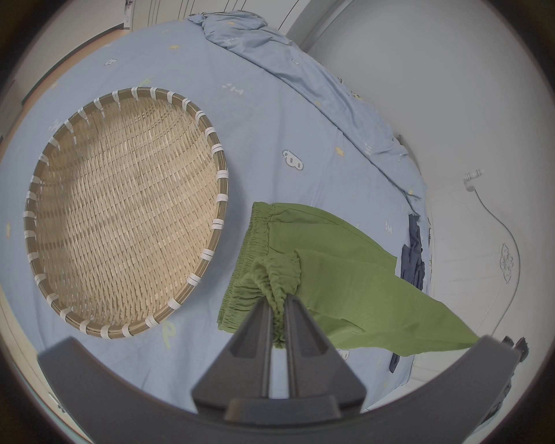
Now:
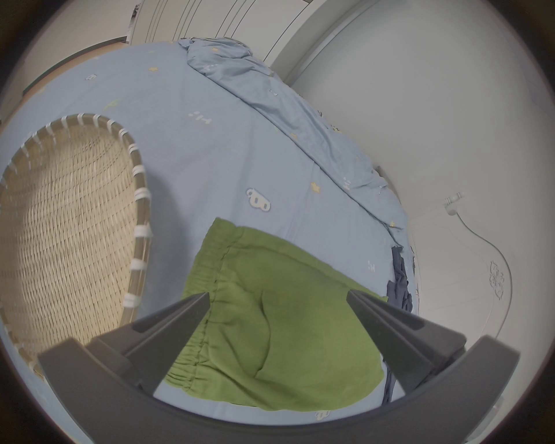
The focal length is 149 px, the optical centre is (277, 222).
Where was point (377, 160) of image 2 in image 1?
[399, 129]
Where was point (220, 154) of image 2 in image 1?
[258, 121]
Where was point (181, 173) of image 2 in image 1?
[228, 138]
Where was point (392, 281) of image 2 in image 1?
[407, 245]
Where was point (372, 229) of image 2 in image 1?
[391, 194]
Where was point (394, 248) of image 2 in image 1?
[411, 216]
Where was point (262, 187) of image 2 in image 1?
[295, 150]
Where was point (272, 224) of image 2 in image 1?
[306, 181]
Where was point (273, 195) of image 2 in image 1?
[304, 156]
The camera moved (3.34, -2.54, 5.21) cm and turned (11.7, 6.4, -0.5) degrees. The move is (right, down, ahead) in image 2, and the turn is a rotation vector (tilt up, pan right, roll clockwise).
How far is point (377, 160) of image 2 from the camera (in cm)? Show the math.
Match in image 1: (399, 129)
Lens distortion: too large to triangulate
Depth by eye ≈ 126.1 cm
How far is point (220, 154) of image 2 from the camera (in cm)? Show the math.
Match in image 1: (258, 121)
Lens distortion: too large to triangulate
Depth by eye ≈ 25.4 cm
